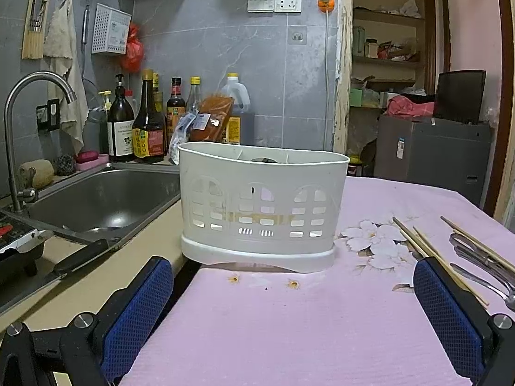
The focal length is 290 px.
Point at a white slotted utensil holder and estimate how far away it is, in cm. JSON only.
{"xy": [261, 211], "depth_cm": 29.0}
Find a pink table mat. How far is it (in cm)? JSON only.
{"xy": [312, 353], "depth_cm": 19.7}
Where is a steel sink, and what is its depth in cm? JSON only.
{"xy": [103, 199], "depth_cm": 65.0}
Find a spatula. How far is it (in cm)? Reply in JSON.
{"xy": [56, 269], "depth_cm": 21.4}
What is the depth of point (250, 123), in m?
0.834
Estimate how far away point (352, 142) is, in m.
2.173
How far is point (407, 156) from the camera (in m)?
1.260
